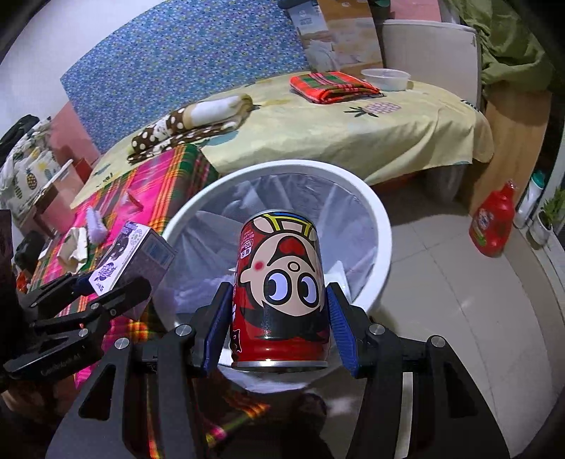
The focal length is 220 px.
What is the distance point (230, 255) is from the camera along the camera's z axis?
0.310 metres

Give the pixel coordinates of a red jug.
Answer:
[492, 225]

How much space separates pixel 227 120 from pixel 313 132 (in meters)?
0.303

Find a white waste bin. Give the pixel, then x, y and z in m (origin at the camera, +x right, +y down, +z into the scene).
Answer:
(383, 225), at (0.090, -0.007, 0.167)

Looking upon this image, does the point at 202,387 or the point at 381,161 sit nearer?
the point at 202,387

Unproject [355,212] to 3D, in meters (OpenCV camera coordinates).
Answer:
(0.085, -0.023, 0.220)

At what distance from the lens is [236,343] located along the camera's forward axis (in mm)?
89

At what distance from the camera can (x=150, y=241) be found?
0.461 feet

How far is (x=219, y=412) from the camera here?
0.560 ft

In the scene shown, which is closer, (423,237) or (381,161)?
(381,161)

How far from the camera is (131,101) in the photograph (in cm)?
99.7

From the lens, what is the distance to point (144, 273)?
0.137m

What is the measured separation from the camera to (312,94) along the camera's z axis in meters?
0.624

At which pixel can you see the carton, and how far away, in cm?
(130, 255), 12.9 cm

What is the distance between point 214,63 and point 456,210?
152.1 cm

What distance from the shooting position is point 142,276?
135mm

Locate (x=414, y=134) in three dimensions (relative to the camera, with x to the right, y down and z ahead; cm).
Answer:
(38.0, -27.5, 46.6)

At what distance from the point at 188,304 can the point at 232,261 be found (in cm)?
11.5

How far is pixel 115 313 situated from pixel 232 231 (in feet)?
0.704

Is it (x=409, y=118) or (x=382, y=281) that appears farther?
(x=409, y=118)

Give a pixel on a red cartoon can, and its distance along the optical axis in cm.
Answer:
(280, 292), 9.2 cm
